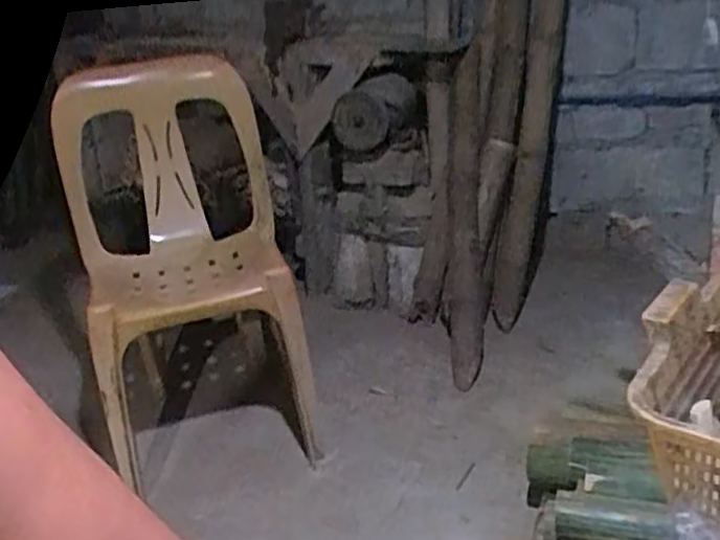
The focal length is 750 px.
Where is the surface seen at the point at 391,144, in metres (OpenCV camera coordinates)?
(0.071, -0.277, 1.660)

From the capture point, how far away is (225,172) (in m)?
1.50

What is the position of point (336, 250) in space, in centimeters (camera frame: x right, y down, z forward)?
(-5.9, -4.9, 188.2)

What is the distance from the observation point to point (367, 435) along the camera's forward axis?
5.102 feet

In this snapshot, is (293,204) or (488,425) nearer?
(488,425)

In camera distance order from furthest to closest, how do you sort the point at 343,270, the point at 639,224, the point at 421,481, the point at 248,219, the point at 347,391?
the point at 343,270
the point at 347,391
the point at 248,219
the point at 421,481
the point at 639,224

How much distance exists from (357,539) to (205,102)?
2.816ft

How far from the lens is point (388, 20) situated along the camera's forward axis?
147.2 cm

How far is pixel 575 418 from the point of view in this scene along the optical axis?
1.23m

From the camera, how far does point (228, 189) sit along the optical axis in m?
1.51

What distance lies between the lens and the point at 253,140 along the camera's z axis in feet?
4.74

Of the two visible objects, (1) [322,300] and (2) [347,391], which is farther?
(1) [322,300]

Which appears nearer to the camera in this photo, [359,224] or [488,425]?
[488,425]

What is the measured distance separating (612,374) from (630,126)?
687 millimetres

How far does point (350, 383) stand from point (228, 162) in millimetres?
575

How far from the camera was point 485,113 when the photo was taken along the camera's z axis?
1.63m

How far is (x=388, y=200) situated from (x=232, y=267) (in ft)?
1.69

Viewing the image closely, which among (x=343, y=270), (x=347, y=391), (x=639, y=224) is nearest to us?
(x=639, y=224)

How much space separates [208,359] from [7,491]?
1.51 metres

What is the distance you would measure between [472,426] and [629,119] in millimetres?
921

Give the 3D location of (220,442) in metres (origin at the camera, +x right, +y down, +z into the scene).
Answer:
(-0.276, 0.340, 1.477)

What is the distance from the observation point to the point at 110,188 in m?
2.03

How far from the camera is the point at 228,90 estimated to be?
140.9 cm
